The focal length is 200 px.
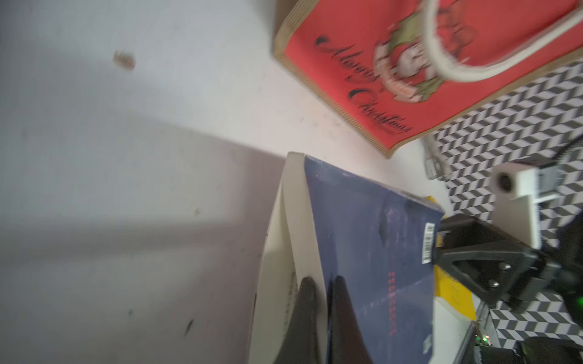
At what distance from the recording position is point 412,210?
7.34 inches

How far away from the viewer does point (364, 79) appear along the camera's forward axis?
25.6 centimetres

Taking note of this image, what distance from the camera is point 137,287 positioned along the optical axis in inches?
4.04

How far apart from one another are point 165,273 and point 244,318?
0.06 m

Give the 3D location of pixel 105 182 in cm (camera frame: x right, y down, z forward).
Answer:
(-10.4, -0.3, 10.8)

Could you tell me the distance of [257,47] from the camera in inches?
9.84

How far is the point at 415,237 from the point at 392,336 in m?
0.08

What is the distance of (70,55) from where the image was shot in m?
0.12

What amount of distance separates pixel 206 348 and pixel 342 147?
26.3 centimetres

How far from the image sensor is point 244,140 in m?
0.19

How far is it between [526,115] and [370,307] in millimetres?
787

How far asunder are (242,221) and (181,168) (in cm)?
5.5

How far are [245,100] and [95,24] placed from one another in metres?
0.11

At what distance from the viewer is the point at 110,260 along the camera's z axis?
0.325ft

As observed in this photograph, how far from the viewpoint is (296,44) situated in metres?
0.23

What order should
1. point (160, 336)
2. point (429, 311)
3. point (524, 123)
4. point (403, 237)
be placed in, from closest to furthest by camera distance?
1. point (160, 336)
2. point (403, 237)
3. point (429, 311)
4. point (524, 123)

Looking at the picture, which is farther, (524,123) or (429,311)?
(524,123)

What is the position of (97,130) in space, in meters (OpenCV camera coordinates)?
(-0.114, -0.030, 0.114)

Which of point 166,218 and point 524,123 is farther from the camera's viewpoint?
point 524,123

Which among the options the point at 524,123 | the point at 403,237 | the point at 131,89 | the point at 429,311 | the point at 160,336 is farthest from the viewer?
the point at 524,123

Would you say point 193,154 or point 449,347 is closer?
point 193,154

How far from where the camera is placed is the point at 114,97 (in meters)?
0.13

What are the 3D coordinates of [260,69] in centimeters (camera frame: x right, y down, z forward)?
(-4.7, -13.2, 24.2)
